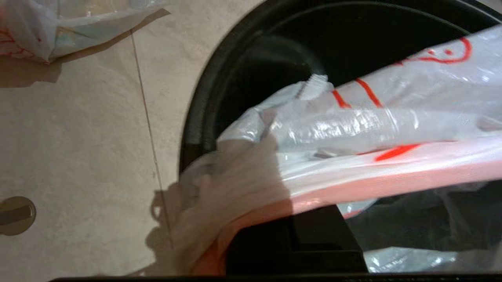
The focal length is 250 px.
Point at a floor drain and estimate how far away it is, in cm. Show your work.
Location: (15, 216)
Endpoints: (18, 196), (18, 234)
Span in the image = 234 − 196 = 38 px
Actual span ≈ 5.9 cm
Depth = focal length × actual span / span in the image = 250 × 5.9 / 38 = 38.8 cm
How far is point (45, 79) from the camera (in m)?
0.44
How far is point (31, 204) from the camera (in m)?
0.40
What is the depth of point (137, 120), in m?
0.45
